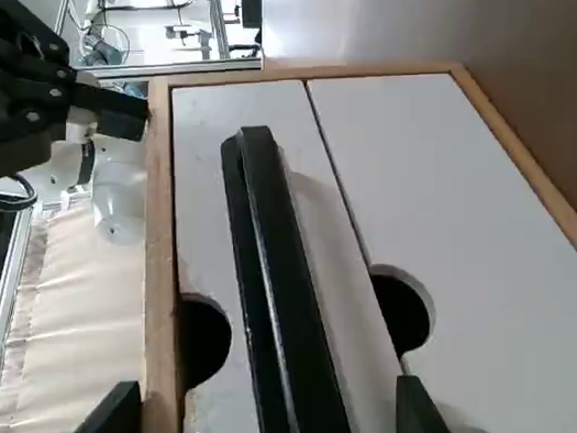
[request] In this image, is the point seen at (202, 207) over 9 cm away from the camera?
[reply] yes
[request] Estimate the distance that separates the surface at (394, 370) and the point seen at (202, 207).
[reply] around 11.3 cm
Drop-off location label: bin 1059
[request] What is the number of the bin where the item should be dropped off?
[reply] The item should go in bin 1059.
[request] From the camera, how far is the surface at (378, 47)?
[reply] around 43.5 cm
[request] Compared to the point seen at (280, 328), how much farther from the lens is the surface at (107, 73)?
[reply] around 119.1 cm
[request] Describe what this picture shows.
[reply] A long black object lies on white panels with dark rounded cutouts, set in a wooden frame, with parts of a robot and some equipment visible at the left and top.
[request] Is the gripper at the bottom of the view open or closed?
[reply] It is open.
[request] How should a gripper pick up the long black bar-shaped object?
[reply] Grip it across its narrow width near the middle so it stays balanced when lifted.
